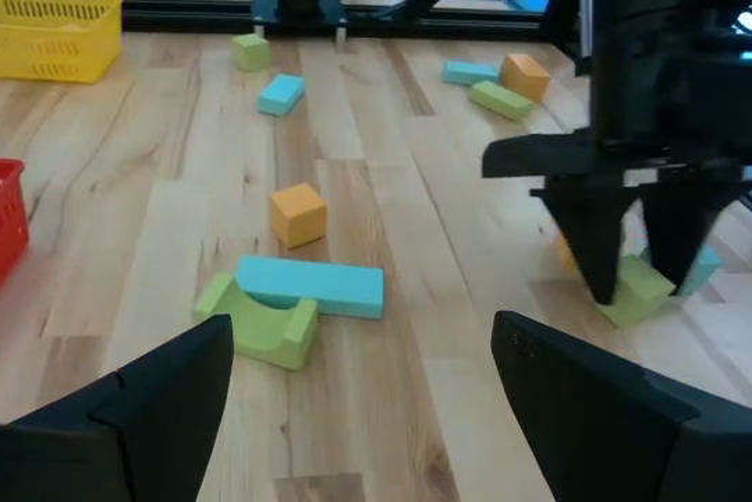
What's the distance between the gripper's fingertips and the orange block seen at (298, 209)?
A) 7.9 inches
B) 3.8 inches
A) 7.9 inches
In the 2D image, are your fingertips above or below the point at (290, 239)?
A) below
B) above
A) below
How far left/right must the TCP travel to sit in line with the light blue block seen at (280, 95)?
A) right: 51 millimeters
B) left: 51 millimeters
B) left: 51 millimeters
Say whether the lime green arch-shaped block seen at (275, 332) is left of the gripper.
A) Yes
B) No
A) Yes
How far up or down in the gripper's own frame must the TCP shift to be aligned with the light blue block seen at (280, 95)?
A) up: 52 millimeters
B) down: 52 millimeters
A) up: 52 millimeters
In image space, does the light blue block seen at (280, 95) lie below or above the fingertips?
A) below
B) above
B) above
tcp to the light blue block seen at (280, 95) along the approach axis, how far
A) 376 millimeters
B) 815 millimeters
A) 376 millimeters
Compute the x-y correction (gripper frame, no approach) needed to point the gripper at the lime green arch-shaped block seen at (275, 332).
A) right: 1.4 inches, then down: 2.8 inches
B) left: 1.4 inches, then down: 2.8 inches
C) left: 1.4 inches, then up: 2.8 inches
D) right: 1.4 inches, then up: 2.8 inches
B) left: 1.4 inches, then down: 2.8 inches
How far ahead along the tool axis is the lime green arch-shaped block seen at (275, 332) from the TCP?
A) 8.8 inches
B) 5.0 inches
B) 5.0 inches
